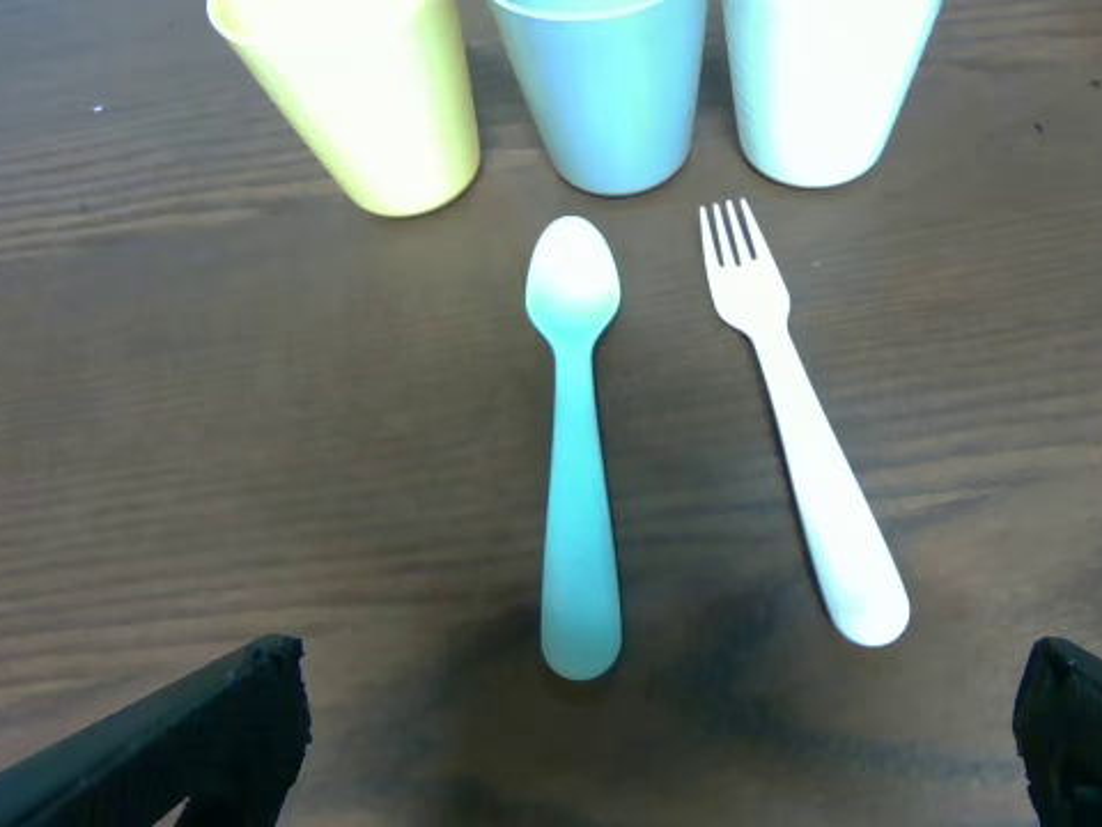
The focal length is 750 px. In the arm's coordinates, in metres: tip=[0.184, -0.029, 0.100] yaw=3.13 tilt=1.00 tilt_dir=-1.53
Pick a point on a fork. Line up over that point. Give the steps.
Fork: pixel (862, 586)
Spot straight below the gripper: (674, 770)
Offset right in the image ≈ 0.052 m
Offset up in the image ≈ 0.045 m
Image right, in the arm's axes = (cos(yaw), sin(yaw)) = (cos(3.13), sin(3.13)) = (-1.000, 0.012)
Image up, in the arm's axes = (-sin(yaw), cos(yaw)) = (-0.012, -1.000)
Move = offset right * image right + offset up * image up = 0.052 * (-1.000, 0.012) + 0.045 * (-0.012, -1.000) = (-0.053, -0.044) m
New position = tip + move = (0.184, -0.029) + (-0.053, -0.044) = (0.131, -0.073) m
Length of the move = sqrt((-0.053)^2 + (-0.044)^2) = 0.069 m
Lined up before the move (within 0.02 m)? 0.069 >= 0.02, so no
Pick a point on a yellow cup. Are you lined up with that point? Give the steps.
Yellow cup: pixel (357, 60)
Spot straight below the gripper: (674, 770)
Offset right in the image ≈ -0.093 m
Offset up in the image ≈ 0.189 m
Image right, in the arm's axes = (cos(yaw), sin(yaw)) = (cos(3.13), sin(3.13)) = (-1.000, 0.012)
Image up, in the arm's axes = (-sin(yaw), cos(yaw)) = (-0.012, -1.000)
Move = offset right * image right + offset up * image up = -0.093 * (-1.000, 0.012) + 0.189 * (-0.012, -1.000) = (0.091, -0.190) m
New position = tip + move = (0.184, -0.029) + (0.091, -0.190) = (0.275, -0.219) m
Length of the move = sqrt(0.091^2 + (-0.190)^2) = 0.211 m
Lined up (within 0.02 m)? 0.211 >= 0.02, so no
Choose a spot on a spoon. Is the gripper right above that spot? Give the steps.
Spoon: pixel (570, 267)
Spot straight below the gripper: (674, 770)
Offset right in the image ≈ -0.036 m
Offset up in the image ≈ 0.161 m
Image right, in the arm's axes = (cos(yaw), sin(yaw)) = (cos(3.13), sin(3.13)) = (-1.000, 0.012)
Image up, in the arm's axes = (-sin(yaw), cos(yaw)) = (-0.012, -1.000)
Move = offset right * image right + offset up * image up = -0.036 * (-1.000, 0.012) + 0.161 * (-0.012, -1.000) = (0.034, -0.161) m
New position = tip + move = (0.184, -0.029) + (0.034, -0.161) = (0.218, -0.190) m
Length of the move = sqrt(0.034^2 + (-0.161)^2) = 0.165 m
Lined up (within 0.02 m)? 0.165 >= 0.02, so no
